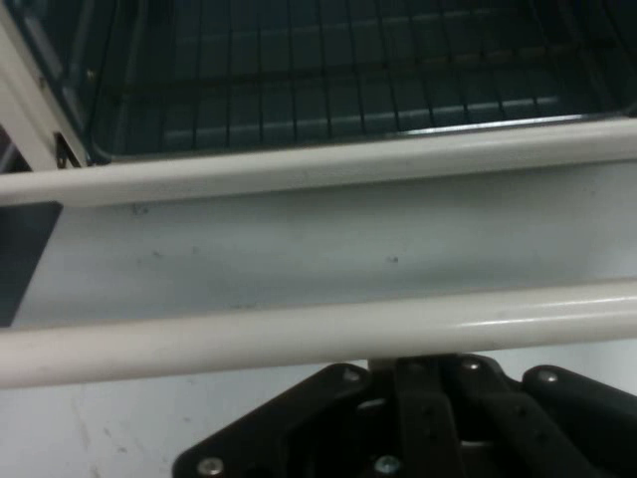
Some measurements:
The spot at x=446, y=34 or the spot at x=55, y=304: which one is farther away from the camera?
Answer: the spot at x=446, y=34
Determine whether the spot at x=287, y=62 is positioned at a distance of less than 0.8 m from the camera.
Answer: yes
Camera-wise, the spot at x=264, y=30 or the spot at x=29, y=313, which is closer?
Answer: the spot at x=29, y=313
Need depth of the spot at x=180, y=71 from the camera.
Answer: about 0.495 m
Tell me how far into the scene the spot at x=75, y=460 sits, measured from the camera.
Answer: about 0.335 m
